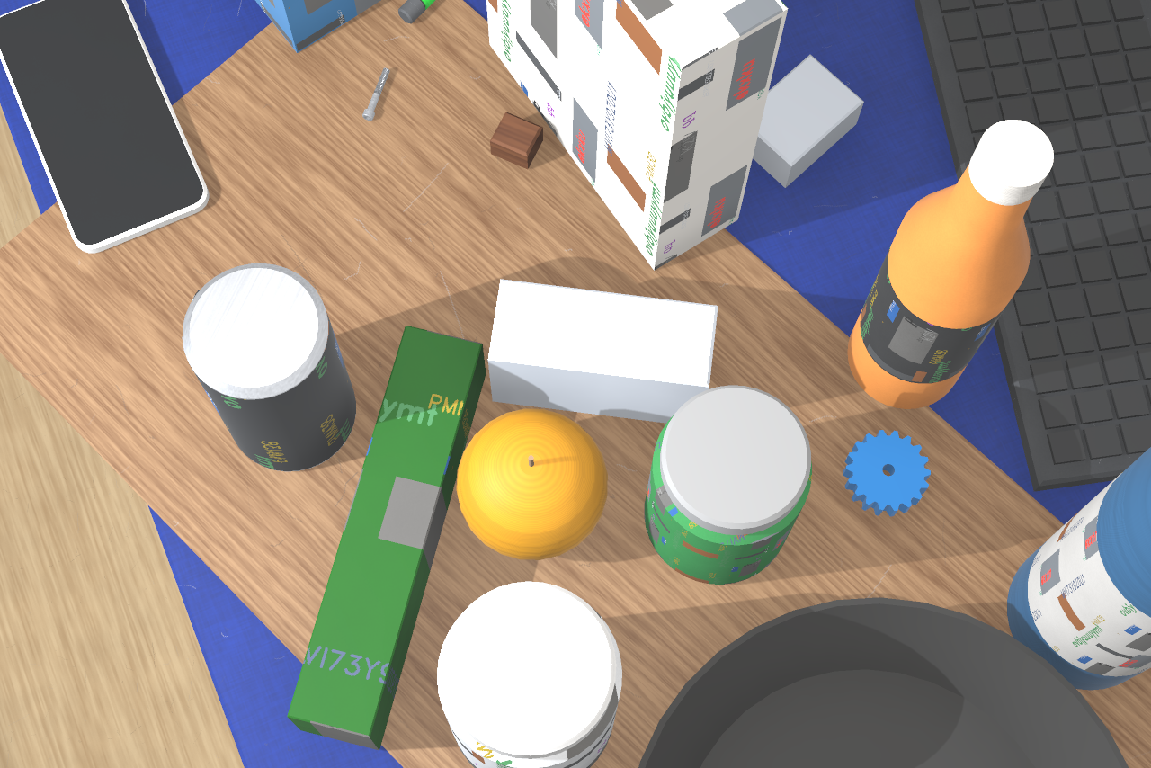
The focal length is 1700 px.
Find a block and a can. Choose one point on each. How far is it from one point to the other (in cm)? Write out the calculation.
Block: pixel (599, 351), depth ≈ 82.5 cm
Can: pixel (271, 365), depth ≈ 76.0 cm
Gap across the image ≈ 14.8 cm
Depth gap = 82.5 - 76.0 = 6.5 cm
Distance = √(gap across the image² + depth gap²) = √(14.8² + 6.5²) = 16.2 cm
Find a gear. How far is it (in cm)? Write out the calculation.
Pixel: (883, 486)
Edge pixels: (853, 448), (920, 498)
Size in pixels = √((920 - 853)² + (498 - 448)²) = 84 px
Physical size ≈ 4.2 cm
Distance = focal length × physical size / size in pixels = 1700 × 4.2 / 84 = 85.0 cm
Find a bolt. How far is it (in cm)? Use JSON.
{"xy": [376, 95], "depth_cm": 93.8}
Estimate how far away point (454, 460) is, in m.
0.85
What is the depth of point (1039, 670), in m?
0.80
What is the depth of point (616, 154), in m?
0.85
